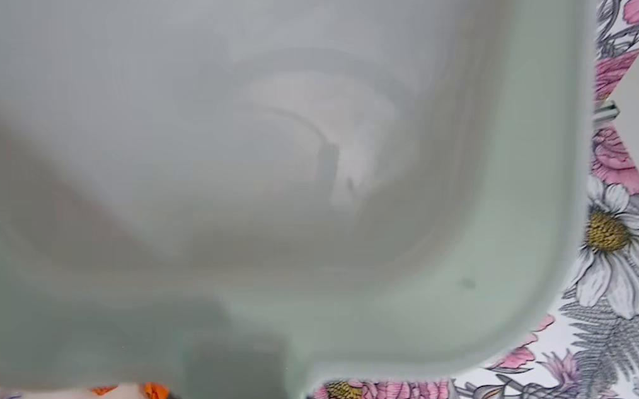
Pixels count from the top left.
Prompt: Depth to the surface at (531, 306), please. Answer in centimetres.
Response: 10.8

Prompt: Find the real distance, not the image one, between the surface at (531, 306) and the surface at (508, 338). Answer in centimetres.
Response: 0.8

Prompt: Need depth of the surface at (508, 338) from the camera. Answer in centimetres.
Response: 10.7

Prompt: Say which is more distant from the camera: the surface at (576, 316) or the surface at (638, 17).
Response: surface at (576, 316)

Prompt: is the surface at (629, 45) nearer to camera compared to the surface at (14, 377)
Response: no

